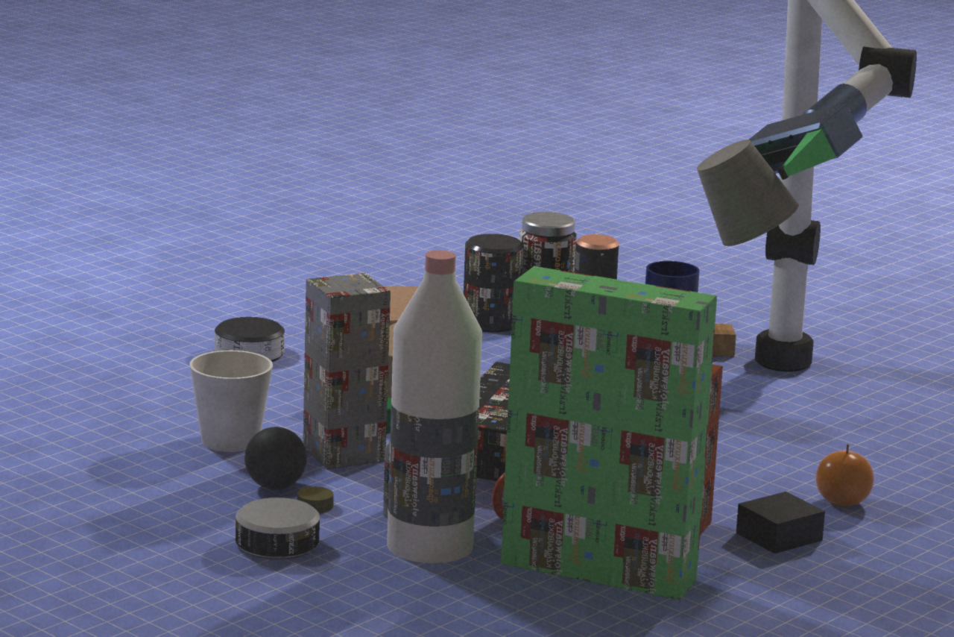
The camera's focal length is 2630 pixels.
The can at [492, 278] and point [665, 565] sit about 2.6ft from each other.
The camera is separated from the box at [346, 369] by 9.3ft.
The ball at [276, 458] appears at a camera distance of 9.1ft.
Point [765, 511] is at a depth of 8.9ft.
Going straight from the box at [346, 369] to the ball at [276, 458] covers 0.4ft.
